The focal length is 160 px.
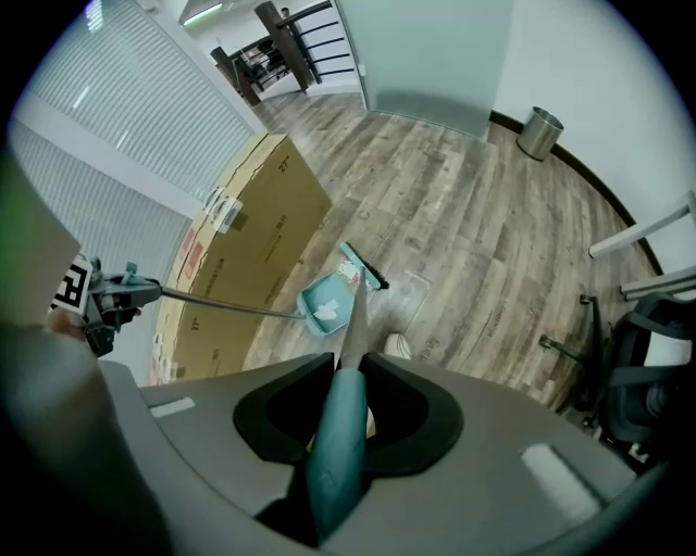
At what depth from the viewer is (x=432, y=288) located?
645mm

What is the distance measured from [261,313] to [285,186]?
46.4cm

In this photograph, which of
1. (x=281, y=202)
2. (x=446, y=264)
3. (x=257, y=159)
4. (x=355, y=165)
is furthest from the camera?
(x=355, y=165)

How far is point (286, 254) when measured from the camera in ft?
2.45

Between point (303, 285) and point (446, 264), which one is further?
point (303, 285)

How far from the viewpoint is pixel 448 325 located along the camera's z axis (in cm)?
59.7

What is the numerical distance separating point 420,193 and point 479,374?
2.883 feet

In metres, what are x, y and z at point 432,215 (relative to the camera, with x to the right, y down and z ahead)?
(0.385, -0.282, 0.707)

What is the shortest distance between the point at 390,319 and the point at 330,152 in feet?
3.70

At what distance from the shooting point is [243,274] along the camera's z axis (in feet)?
1.89

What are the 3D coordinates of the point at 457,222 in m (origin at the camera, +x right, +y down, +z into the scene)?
(0.496, -0.247, 0.669)

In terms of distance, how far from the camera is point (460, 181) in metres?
0.70

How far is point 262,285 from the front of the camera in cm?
70.0

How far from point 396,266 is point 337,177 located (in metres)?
0.65

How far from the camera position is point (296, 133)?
1162 mm

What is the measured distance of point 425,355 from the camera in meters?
0.60

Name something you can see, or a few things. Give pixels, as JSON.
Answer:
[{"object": "teal broom handle", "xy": [335, 462]}]

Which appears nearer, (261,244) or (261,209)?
(261,209)
